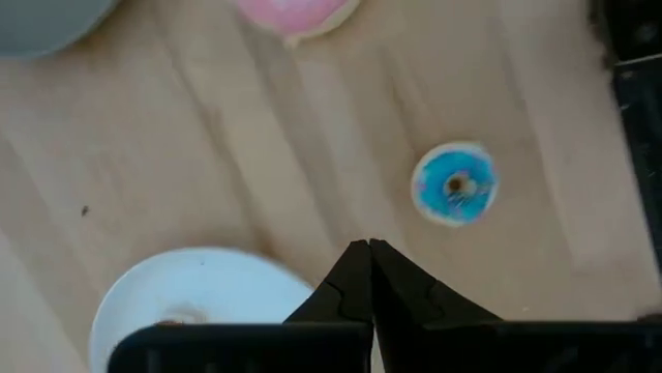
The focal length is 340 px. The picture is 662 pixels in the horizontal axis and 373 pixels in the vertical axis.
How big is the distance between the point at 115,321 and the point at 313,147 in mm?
193

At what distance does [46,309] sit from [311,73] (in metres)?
0.281

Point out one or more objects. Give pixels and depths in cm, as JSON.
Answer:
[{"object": "small blue donut", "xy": [454, 185], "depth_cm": 19.2}]

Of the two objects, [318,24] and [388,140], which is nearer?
[318,24]

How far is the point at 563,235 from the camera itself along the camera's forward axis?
0.206 meters

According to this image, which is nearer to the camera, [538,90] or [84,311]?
[538,90]

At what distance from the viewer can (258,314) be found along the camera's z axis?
0.240 meters

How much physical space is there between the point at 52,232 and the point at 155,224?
86 mm

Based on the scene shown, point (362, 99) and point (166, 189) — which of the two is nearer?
point (362, 99)

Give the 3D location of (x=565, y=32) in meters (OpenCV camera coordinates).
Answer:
(0.128, -0.087, 0.183)

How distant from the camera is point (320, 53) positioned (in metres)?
0.201

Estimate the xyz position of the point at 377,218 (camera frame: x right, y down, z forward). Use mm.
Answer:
(28, 18, 218)

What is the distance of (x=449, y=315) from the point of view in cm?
6.0

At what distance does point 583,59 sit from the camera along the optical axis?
185 millimetres

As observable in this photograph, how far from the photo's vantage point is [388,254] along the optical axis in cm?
9.3

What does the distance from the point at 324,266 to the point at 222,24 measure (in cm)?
16.7

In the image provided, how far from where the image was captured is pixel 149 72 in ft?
0.706

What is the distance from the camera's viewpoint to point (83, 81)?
22.1 centimetres
